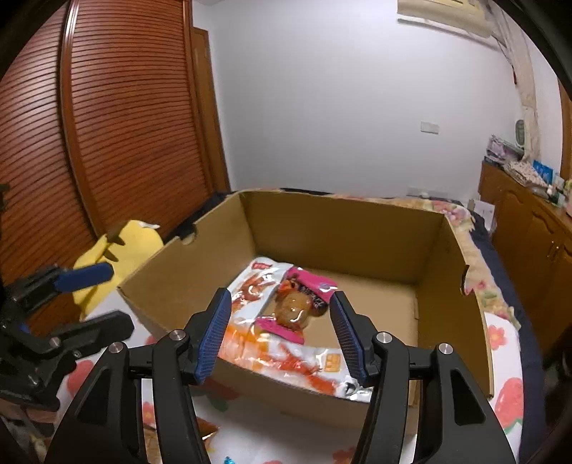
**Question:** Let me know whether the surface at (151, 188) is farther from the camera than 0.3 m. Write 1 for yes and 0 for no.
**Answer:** 1

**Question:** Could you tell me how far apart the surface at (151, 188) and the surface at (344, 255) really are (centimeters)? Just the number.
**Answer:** 83.5

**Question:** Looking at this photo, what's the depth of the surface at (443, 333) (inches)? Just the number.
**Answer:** 5.9

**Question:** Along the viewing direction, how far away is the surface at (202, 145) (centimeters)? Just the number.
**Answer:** 104.9

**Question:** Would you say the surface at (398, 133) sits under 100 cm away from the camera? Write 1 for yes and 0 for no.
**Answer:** 0

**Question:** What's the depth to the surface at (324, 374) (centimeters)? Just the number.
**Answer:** 17.9

